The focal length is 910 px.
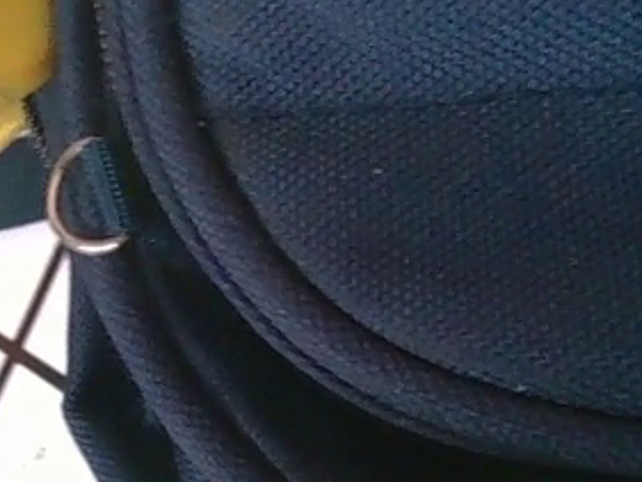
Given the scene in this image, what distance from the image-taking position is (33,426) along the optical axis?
214 mm

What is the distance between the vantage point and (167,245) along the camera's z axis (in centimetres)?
10.6

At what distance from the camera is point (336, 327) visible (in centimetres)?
9.0

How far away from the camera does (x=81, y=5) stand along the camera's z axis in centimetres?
11.0

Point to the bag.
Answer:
[586,193]

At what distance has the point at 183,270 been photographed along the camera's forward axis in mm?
105
